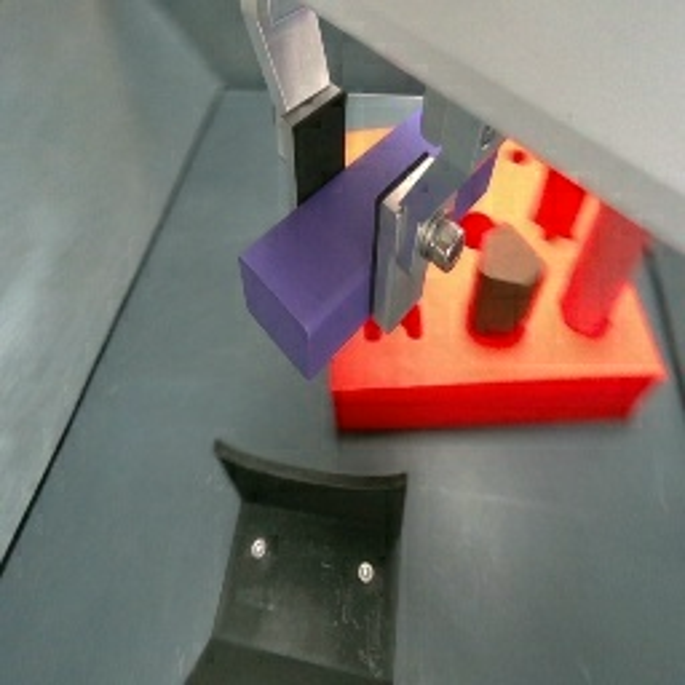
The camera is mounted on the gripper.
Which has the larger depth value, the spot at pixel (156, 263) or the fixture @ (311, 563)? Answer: The spot at pixel (156, 263)
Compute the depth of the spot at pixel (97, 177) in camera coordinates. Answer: 42.6 cm
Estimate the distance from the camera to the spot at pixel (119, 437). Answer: 35.1 cm
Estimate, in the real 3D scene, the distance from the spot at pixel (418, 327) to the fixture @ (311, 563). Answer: 15.2 cm
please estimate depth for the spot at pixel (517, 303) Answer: 27.5 cm
